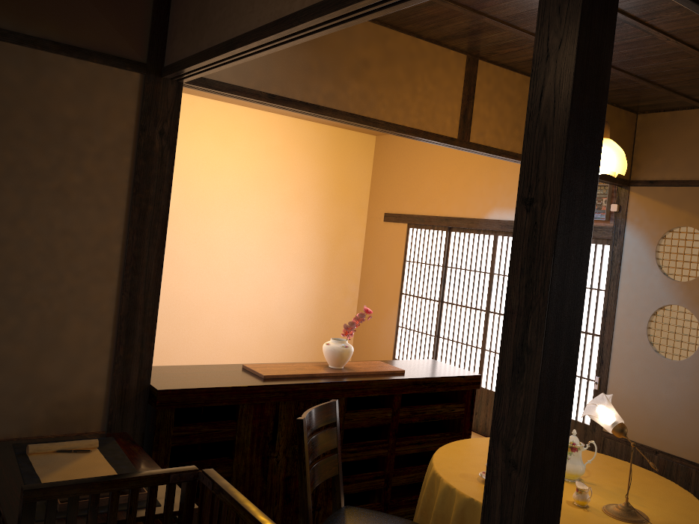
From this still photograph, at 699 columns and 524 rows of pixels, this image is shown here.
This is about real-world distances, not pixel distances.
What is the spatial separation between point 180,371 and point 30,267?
1012 millimetres

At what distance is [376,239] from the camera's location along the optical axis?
809 centimetres

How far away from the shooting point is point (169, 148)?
318 centimetres

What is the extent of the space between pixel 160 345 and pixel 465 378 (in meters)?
3.75

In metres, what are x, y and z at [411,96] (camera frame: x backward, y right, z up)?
(-4.00, 0.38, 1.01)

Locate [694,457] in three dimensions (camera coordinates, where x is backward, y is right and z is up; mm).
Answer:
(-4830, 2492, -1417)

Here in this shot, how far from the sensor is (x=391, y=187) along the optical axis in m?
7.91

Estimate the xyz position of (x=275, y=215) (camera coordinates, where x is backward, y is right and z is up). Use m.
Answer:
(-7.54, -0.84, 0.53)

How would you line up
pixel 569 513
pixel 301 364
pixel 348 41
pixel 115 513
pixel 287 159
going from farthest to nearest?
pixel 287 159 → pixel 301 364 → pixel 348 41 → pixel 569 513 → pixel 115 513

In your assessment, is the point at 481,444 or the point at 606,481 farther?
the point at 481,444

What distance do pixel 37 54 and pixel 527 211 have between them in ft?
7.93

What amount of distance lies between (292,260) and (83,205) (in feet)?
15.7

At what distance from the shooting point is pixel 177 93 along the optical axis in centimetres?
317

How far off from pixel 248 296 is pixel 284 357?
2.90 feet

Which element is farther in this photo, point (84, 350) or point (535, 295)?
point (84, 350)

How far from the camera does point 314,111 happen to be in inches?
142

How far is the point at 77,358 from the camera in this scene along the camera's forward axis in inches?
120

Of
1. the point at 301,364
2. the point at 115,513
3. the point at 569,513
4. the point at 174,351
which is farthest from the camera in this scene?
the point at 174,351

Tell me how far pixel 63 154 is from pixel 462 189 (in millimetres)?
4701

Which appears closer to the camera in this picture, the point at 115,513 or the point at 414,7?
the point at 115,513

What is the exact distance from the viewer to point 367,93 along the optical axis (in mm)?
3807

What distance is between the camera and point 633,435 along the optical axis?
5.22 metres

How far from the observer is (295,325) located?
25.7 feet
